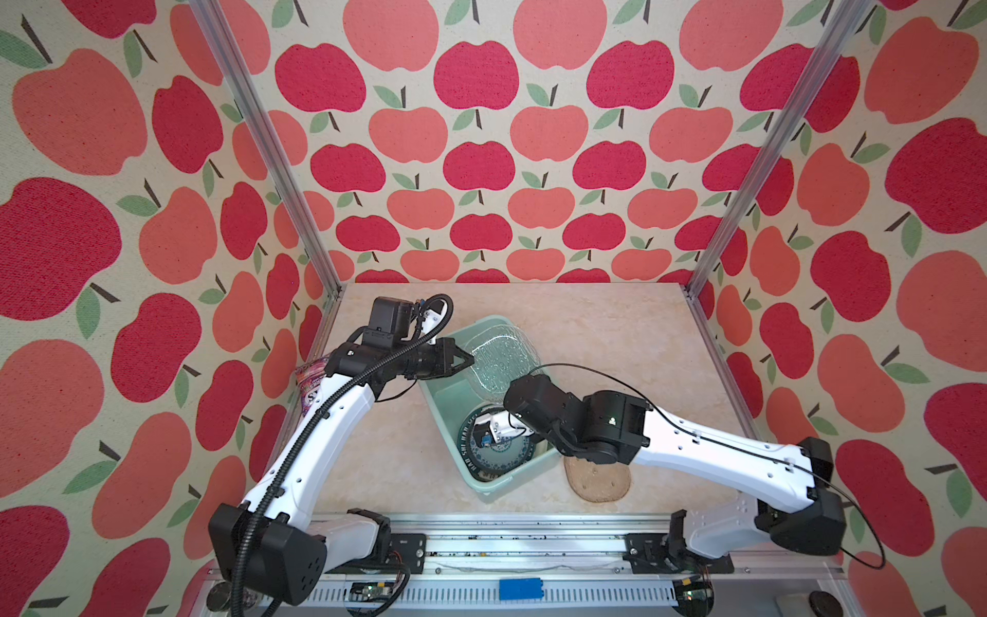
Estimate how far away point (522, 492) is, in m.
0.833
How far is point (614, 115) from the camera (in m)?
0.887
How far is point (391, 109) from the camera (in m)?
0.867
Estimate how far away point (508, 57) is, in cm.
79.8
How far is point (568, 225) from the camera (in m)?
1.107
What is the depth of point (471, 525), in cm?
81.9
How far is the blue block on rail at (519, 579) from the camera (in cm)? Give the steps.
Edge pixels: (498, 580), (540, 578)
True size ≈ 8.0 cm
Size in pixels = √((540 - 498)² + (580 - 578)²) = 42 px
Focal length ≈ 380 px
Depth = focal length × true size / size in pixels = 380 × 8.0 / 42 = 72.4 cm
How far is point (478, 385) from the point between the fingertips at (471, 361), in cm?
5.2
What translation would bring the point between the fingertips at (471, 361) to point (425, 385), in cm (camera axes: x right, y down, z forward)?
-9.9, 5.6, 4.3
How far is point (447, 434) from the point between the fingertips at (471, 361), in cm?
14.6
